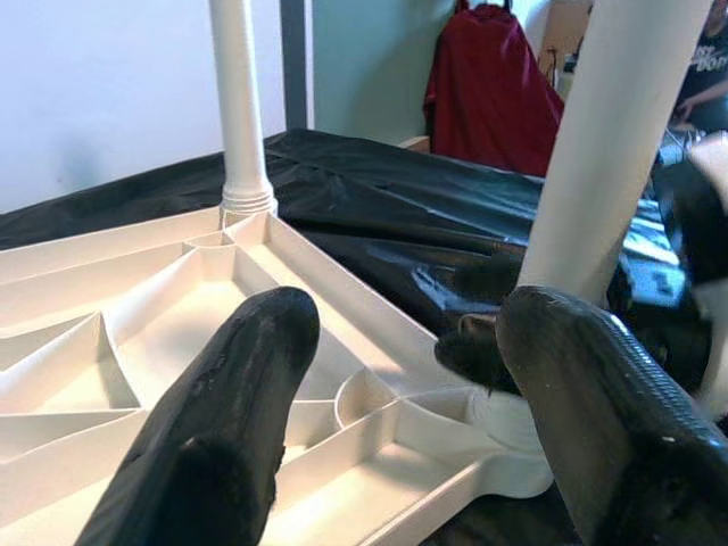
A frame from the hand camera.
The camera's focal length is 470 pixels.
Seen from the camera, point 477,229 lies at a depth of fifty-two centimetres.
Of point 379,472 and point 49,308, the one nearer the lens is point 379,472.
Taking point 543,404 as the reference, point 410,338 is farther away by twenty centimetres.
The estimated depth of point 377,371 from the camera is twenty-eight centimetres.
